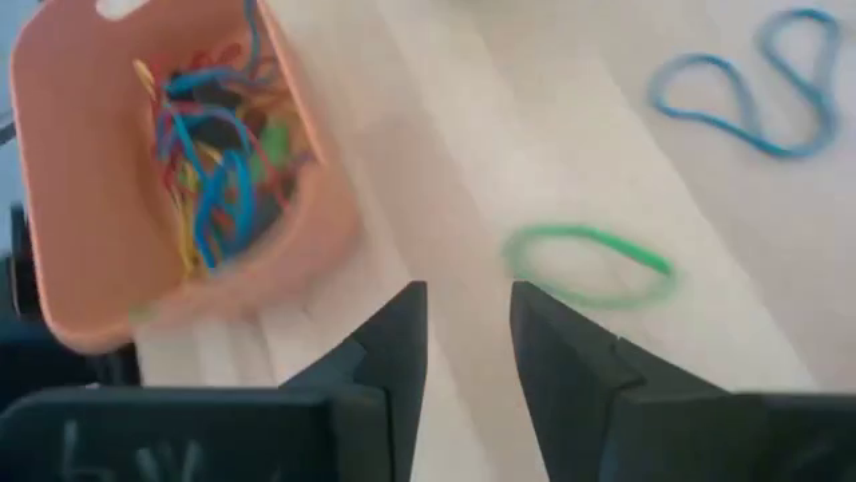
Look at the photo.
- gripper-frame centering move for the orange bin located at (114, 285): left 17 cm, down 5 cm
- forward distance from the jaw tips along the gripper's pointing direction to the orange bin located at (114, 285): 11 cm
